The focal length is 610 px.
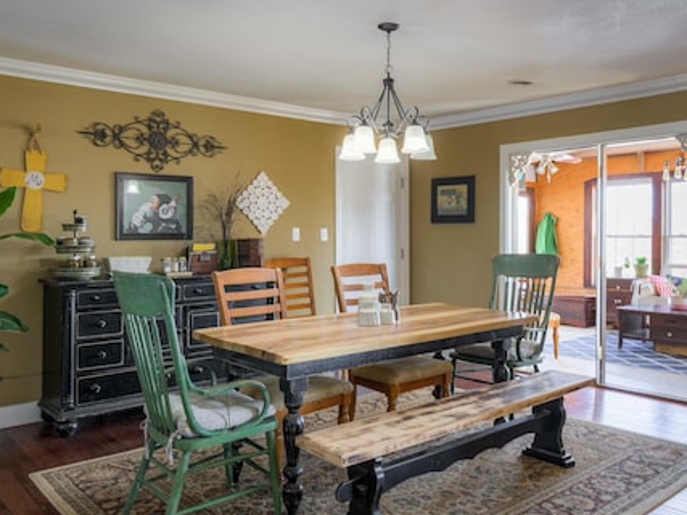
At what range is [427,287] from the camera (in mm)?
6091

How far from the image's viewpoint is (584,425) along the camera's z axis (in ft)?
12.4

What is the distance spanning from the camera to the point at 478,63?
3910mm

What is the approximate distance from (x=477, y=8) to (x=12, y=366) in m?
3.58

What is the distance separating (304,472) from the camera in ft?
10.3

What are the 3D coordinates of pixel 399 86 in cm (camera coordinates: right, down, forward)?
(42, -128, 452)

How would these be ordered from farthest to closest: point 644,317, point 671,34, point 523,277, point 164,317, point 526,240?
point 526,240 > point 644,317 > point 523,277 > point 671,34 > point 164,317

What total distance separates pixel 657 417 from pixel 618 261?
2914 millimetres

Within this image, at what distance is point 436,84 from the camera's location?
4.47 m

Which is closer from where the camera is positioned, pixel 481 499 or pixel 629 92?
pixel 481 499

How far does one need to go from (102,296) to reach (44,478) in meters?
1.18

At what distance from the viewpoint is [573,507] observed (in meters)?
2.66

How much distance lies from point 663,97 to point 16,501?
467 cm

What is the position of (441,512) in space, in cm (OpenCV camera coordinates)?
(43, 110, 264)

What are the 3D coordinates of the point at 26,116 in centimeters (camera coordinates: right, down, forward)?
(-206, -92, 409)

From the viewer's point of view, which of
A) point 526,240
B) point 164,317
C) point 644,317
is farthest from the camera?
point 526,240

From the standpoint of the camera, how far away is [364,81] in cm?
441

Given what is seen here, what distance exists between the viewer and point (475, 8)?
116 inches

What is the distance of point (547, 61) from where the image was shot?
385 centimetres

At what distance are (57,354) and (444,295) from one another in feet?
11.2

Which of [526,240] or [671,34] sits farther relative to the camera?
[526,240]

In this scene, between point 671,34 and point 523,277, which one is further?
point 523,277

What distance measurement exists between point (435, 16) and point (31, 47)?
238 cm
